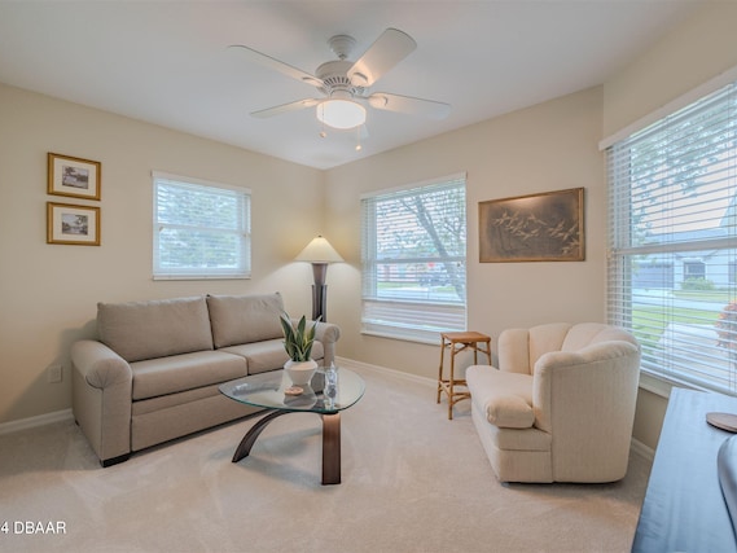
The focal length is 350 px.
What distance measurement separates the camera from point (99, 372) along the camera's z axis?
2.14m

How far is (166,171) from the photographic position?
343cm

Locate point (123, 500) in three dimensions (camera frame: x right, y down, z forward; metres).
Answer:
(-1.27, 1.16, 1.86)

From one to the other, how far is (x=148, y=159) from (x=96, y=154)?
0.39 meters

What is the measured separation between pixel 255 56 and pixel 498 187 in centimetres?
227

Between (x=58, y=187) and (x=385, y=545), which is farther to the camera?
(x=58, y=187)

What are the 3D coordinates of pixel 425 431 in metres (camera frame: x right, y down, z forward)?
(0.43, 1.16, 2.63)

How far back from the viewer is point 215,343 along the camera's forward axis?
10.7 feet

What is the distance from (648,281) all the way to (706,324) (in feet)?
1.49

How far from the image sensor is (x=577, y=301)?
2.73m

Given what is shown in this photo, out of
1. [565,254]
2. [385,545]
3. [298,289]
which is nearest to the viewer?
[385,545]

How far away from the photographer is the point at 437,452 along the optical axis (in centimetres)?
233

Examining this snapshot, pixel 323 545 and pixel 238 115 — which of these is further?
pixel 238 115

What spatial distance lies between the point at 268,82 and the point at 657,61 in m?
2.53

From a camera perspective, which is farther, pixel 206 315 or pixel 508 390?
pixel 206 315

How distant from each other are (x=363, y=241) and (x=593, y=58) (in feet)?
9.16

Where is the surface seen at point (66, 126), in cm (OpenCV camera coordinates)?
(-243, -121, 290)

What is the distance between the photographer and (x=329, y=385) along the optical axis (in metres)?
2.26

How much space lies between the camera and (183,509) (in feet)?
5.86

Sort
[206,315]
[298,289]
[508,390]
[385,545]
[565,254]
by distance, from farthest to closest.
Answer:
[298,289] → [206,315] → [565,254] → [508,390] → [385,545]

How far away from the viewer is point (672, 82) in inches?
79.5

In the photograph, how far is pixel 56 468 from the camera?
2169mm

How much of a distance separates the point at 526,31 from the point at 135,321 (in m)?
3.40
